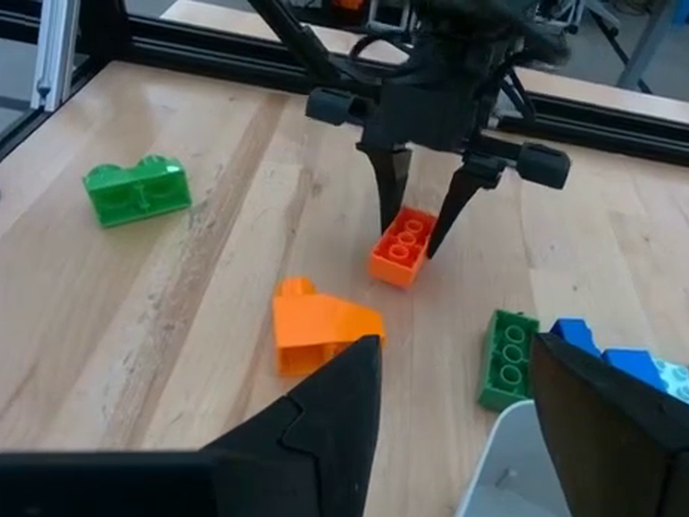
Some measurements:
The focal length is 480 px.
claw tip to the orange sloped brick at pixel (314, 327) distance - 18.1 centimetres
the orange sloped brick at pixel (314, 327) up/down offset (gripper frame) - down by 7.3 centimetres
